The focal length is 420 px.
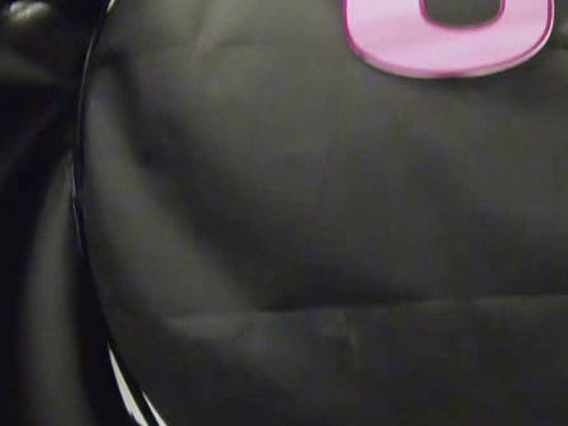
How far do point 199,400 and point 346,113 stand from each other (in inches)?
16.38

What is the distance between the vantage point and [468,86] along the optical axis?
15.31 inches

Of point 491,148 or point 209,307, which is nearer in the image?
point 491,148

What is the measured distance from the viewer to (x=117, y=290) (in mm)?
472

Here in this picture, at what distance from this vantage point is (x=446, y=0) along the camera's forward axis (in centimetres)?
39.5

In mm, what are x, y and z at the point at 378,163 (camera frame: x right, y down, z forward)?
(96, -58, 416)

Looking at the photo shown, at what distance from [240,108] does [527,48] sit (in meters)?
0.322

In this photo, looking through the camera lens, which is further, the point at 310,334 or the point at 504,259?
the point at 310,334

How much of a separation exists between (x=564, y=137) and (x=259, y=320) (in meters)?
0.405

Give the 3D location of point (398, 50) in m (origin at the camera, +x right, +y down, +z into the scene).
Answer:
(0.105, -0.204, 0.410)

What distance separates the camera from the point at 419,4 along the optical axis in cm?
40.3

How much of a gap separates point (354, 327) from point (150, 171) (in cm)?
31.0

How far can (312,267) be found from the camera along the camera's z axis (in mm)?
434

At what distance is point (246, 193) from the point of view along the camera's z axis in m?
0.447

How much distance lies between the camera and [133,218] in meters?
0.469

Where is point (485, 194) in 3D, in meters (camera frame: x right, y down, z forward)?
(0.205, -0.026, 0.387)

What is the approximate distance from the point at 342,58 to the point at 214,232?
250 millimetres

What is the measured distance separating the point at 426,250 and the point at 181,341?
12.09 inches

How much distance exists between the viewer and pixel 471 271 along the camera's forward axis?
395 millimetres

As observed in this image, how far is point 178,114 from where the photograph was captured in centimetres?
46.3
